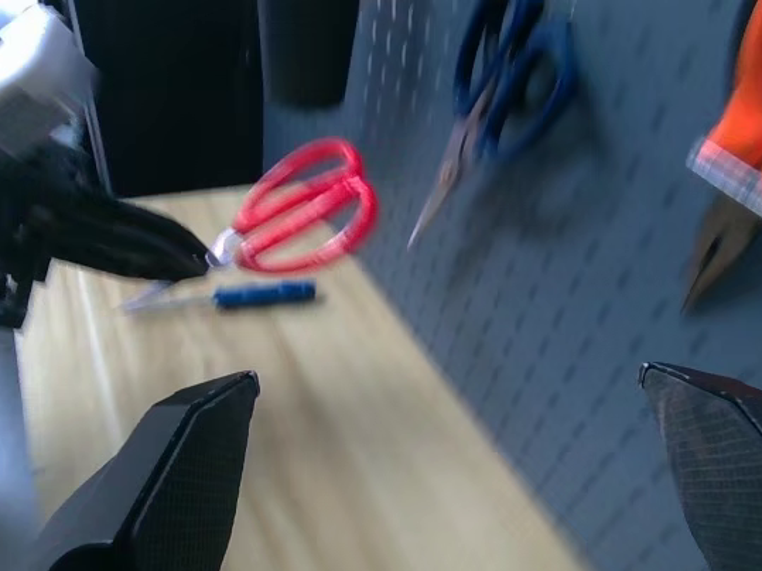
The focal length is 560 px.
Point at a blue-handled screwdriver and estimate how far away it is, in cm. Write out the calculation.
Location: (291, 290)
Edges: (126, 308), (316, 289)
Size in pixels = sqrt((316 - 126)^2 + (308 - 289)^2) = 191 px
True size ≈ 16.1 cm
Depth = focal length * true size / size in pixels = 560 * 16.1 / 191 = 47.2 cm
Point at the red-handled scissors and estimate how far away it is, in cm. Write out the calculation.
Location: (267, 222)
Edges: (214, 263), (363, 178)
Size in pixels = sqrt((363 - 214)^2 + (263 - 178)^2) = 172 px
True size ≈ 9.4 cm
Depth = focal length * true size / size in pixels = 560 * 9.4 / 172 = 30.6 cm
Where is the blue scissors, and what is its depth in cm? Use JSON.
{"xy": [515, 41], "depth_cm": 26.5}
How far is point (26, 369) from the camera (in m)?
0.410
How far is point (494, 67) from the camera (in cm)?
27.7
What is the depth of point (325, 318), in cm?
48.7
